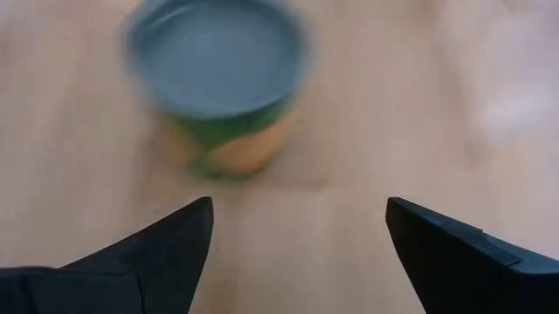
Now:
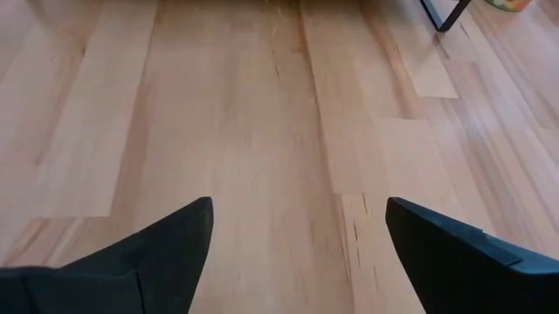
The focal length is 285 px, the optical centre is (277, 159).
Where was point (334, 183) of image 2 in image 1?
[452, 63]
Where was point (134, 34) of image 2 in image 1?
out of view
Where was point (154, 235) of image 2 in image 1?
on the gripper
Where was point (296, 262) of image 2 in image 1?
[423, 121]
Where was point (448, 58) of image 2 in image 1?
out of view
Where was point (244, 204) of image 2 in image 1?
[367, 69]
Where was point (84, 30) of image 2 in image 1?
out of view
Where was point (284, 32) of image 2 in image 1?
out of view
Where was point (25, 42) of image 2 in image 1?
out of view
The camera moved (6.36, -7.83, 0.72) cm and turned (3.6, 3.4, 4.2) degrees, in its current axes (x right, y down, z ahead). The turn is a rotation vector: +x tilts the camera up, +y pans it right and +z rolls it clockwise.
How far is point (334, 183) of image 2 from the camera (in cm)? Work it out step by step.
Same point in image 1: (452, 63)
Lens distortion: small
Without the rotation = (452, 63) rotated by (-3.6, -3.4, -4.2) degrees = (420, 74)
Shift in y = 74 - 183 = -109 px
Pixels from centre = 74 - 159 = -85 px
Depth = (focal length · move down - pixels from centre · move ahead) / shift = (285 · (-7.83) - (-85) · 0.72) / (-109) = (-2231.55 - (-61.2)) / (-109) = -2170.35 / (-109) = 19.9 cm
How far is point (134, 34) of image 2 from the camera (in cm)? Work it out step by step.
Same point in image 1: out of view, so can't triangulate
Depth by eye ≈ 23.9 cm
